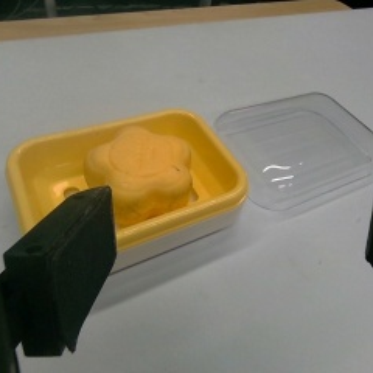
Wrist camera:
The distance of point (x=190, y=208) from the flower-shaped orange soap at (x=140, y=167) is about 0.037 m.
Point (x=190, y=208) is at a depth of 0.188 m.
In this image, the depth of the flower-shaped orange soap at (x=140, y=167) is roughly 0.192 m.
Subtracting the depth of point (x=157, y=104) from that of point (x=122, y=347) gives -0.138 m.
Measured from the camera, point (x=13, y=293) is 0.066 m away.
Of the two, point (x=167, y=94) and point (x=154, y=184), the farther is point (x=167, y=94).
